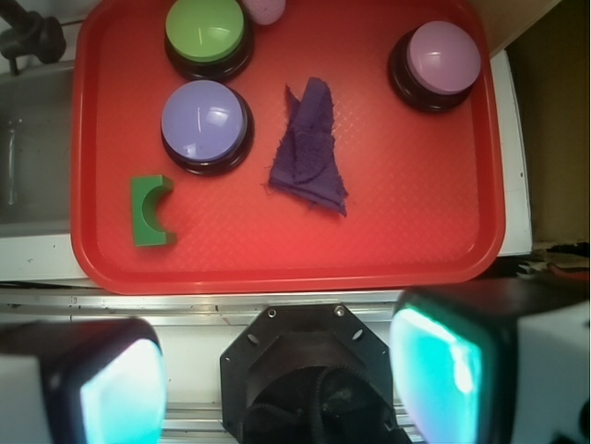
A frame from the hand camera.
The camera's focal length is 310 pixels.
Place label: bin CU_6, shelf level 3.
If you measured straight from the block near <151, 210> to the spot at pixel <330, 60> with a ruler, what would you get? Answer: 22.1 centimeters
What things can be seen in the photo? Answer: Red tray, round buttons, cloth, block, gripper, tap, sink
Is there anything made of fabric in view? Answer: Yes, there is.
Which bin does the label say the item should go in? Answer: The label says it should go in bin CU_6.
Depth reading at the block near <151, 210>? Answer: 27.1 centimeters
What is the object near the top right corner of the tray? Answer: A pink push button
